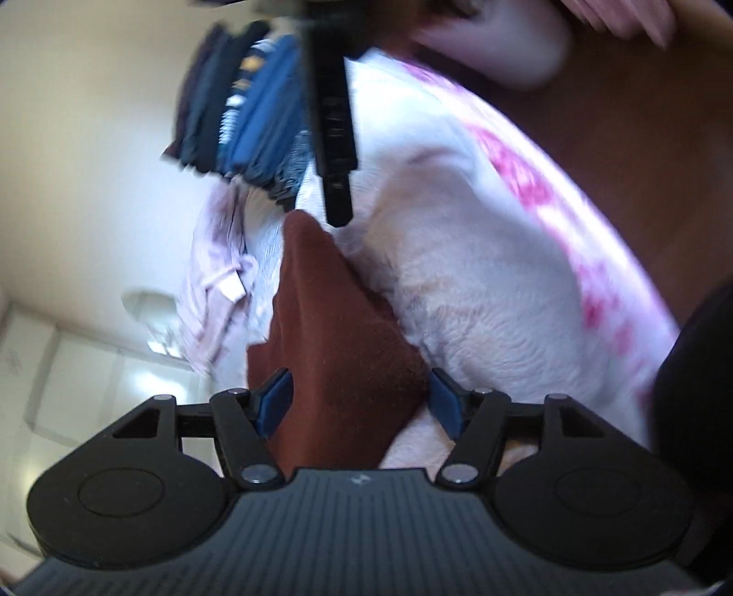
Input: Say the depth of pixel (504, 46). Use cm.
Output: 70.9 cm
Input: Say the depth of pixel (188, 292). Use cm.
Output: 124.1 cm
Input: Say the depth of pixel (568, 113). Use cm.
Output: 72.9 cm
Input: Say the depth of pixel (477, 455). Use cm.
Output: 6.7 cm
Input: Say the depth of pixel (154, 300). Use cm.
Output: 216.4 cm
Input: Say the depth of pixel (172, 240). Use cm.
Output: 171.6 cm
